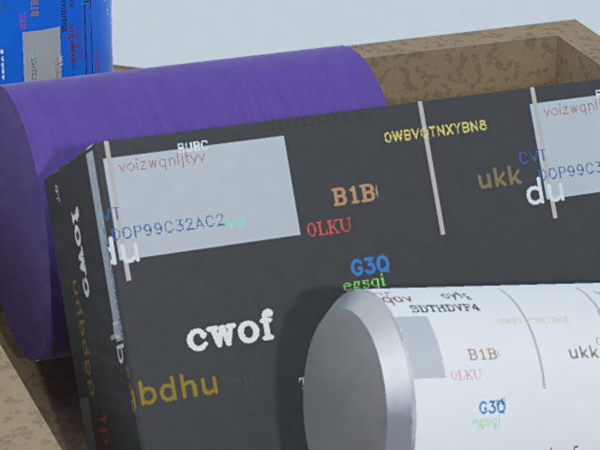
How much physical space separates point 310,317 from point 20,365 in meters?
0.165

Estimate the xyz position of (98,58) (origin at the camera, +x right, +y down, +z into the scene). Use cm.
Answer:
(-7.0, -5.8, 84.4)

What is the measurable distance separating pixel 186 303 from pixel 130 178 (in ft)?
0.111

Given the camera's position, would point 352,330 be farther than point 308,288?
No

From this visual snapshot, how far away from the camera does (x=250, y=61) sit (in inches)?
28.46

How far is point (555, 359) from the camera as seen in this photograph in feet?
1.762

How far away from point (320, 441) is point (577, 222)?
0.118 metres

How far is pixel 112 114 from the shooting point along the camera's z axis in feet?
2.267

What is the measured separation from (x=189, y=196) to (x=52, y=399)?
0.144 metres

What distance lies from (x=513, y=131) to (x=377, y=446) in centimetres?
13.5

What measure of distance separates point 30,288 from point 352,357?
18.7 cm

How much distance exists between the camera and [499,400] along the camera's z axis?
52.9 centimetres

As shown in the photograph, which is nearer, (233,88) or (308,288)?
(308,288)

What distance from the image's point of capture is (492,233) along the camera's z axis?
62.9 cm

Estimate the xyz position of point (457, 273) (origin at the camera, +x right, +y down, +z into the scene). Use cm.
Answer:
(4.1, 1.2, 62.4)

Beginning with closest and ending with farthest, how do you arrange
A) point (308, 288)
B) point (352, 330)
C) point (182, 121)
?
point (352, 330) < point (308, 288) < point (182, 121)

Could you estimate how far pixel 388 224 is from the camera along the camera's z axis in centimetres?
62.0

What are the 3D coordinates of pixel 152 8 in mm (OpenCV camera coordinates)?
(-203, -298, 3347)

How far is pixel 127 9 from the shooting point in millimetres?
3343

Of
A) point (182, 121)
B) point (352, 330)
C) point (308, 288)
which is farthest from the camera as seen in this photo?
point (182, 121)

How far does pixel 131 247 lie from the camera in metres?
0.598

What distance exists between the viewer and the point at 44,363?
0.749 m

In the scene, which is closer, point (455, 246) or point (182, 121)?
point (455, 246)
